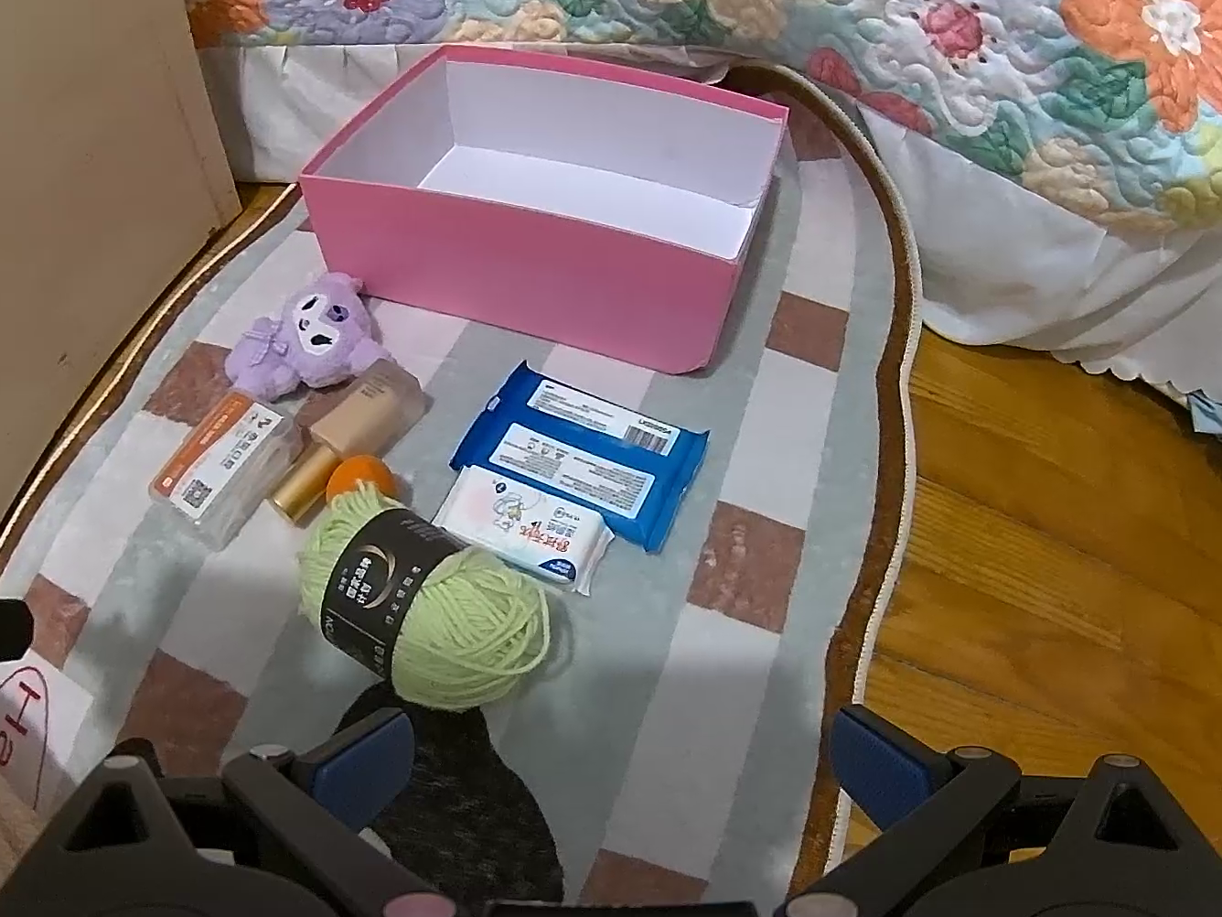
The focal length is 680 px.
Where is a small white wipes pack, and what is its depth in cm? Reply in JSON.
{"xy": [528, 536], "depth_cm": 34.6}
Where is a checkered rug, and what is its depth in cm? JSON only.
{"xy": [721, 660], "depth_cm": 34.9}
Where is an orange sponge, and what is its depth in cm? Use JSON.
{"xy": [359, 479], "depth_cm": 33.0}
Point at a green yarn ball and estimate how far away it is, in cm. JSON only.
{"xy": [427, 609], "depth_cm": 27.1}
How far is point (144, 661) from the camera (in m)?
0.313
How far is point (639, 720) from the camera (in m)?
0.332
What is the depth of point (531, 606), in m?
0.283
